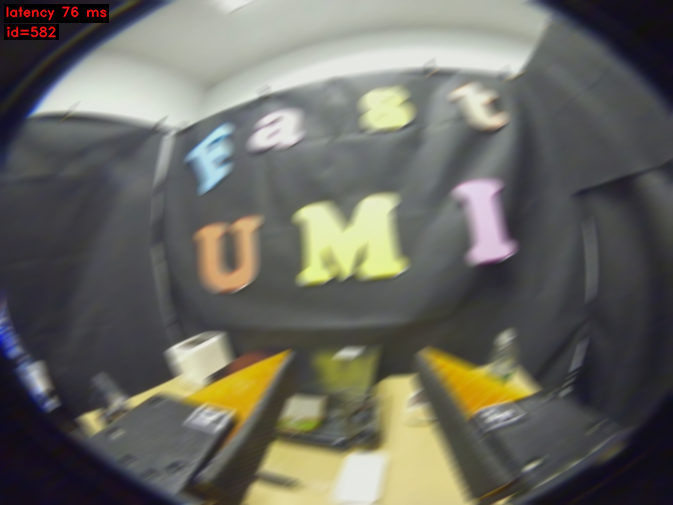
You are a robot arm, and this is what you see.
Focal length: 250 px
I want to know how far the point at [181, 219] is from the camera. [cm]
~88.7 centimeters

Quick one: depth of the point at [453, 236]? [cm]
~72.4 centimeters

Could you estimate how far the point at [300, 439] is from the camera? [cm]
~36.4 centimeters

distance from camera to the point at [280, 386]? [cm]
~11.0 centimeters

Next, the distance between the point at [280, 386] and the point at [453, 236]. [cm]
~74.9 centimeters

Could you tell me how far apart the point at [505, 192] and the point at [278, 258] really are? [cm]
~83.2 centimeters

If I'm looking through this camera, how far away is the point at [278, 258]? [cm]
~84.6 centimeters

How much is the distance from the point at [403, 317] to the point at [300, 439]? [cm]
~52.2 centimeters

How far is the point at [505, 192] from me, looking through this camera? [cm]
~67.0 centimeters

